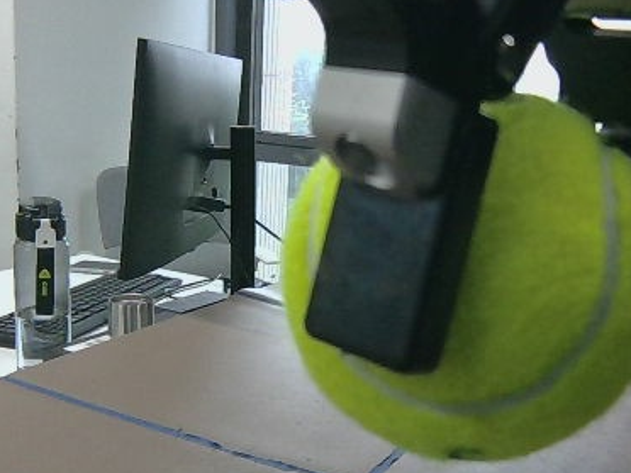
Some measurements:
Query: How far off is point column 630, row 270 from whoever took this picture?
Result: Point column 630, row 270 sits about 0.165 m away.
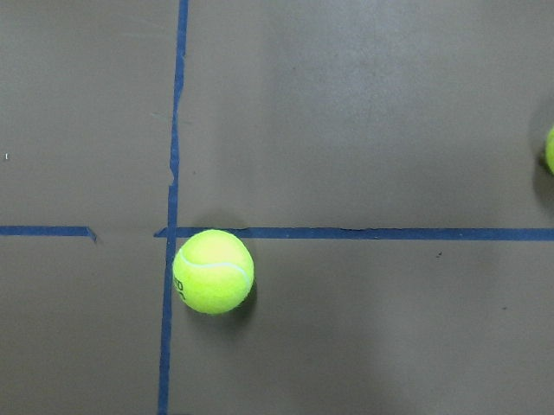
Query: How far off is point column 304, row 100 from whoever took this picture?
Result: Point column 304, row 100 sits about 0.376 m away.
